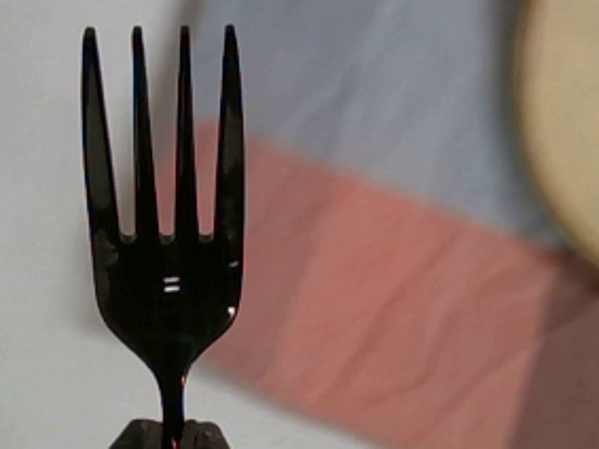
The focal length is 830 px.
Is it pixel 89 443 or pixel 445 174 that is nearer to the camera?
pixel 89 443

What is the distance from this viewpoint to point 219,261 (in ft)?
0.429

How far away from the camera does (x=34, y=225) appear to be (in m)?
0.270

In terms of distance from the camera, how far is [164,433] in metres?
0.135

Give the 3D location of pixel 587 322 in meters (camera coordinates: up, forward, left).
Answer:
(-0.038, 0.326, -0.109)

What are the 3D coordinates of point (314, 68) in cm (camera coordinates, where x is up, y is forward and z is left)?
(5.0, 28.6, -0.4)

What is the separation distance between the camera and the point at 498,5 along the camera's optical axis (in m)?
0.310

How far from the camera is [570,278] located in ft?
1.062

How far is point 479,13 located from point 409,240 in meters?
0.081

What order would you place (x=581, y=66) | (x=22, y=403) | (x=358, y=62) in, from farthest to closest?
(x=581, y=66) > (x=358, y=62) > (x=22, y=403)

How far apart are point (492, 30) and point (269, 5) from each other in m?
0.083

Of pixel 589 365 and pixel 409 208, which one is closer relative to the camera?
pixel 409 208

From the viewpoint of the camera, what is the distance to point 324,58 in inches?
11.30

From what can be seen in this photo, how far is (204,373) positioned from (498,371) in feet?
0.363

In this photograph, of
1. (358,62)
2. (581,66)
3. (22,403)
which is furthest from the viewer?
(581,66)

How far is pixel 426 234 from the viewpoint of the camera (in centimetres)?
30.5

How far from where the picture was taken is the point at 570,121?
31.9 cm

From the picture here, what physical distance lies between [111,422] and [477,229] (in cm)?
14.8

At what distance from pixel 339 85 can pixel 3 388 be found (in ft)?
0.500

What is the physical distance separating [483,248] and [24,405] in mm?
173

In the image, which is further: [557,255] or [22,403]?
[557,255]

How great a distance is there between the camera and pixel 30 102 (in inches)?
10.63

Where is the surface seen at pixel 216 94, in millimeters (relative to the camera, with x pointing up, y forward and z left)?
(41, 274, 27)
